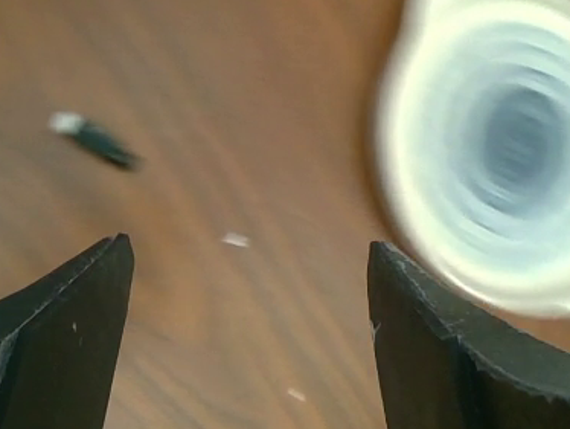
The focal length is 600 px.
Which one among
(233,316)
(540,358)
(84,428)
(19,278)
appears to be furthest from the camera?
(233,316)

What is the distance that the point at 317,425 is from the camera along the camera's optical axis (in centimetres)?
32.6

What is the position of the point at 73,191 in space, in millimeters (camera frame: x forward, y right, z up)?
(290, -104, 11)

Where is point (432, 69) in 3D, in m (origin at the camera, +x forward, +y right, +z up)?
(0.325, 0.082, 0.081)

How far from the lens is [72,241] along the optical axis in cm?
29.1

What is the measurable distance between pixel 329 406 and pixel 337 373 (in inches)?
0.71

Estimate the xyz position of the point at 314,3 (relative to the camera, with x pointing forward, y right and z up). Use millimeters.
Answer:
(321, 16, 117)

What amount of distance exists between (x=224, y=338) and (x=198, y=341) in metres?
0.013

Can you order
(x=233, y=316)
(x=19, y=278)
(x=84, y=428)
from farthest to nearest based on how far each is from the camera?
(x=233, y=316)
(x=19, y=278)
(x=84, y=428)

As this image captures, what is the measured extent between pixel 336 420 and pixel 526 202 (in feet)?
0.538

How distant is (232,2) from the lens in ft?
1.014

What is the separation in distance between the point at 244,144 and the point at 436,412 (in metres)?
0.235

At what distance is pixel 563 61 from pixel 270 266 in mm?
215

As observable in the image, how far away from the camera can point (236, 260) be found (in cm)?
31.3

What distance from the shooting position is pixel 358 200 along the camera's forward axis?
0.330m

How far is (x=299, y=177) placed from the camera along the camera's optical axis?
1.053 ft

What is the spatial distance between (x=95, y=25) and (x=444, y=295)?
246 mm

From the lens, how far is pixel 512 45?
34.2cm

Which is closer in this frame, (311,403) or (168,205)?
(168,205)

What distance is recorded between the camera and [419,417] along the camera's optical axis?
10.1cm

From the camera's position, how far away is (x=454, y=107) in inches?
13.11

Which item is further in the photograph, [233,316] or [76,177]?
[233,316]

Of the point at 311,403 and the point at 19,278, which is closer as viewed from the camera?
the point at 19,278
